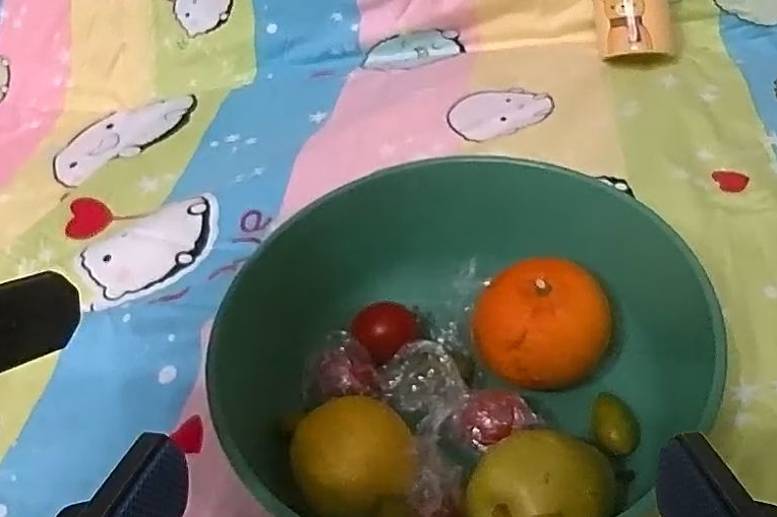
Q1. Is the 5 centimeters finger gap too small to fit the orange located at 539,322?
A1. yes

Q2. The yellow citrus located at 351,461 is fixed in place; which horizontal direction should the little green fruit located at 610,421 be shifted to reach it?
A2. left

Q3. If the orange located at 539,322 had to go to where the yellow citrus located at 351,461 is, what would the move be in the camera's left/right, up/down and forward/back directions? A rough figure will do.
A3. left 8 centimeters, down 5 centimeters, back 4 centimeters

Q4. What horizontal direction, left or right, takes the green bowl located at 695,302 to the greenish-yellow pear-like fruit located at 537,495 in this picture?
A4. left

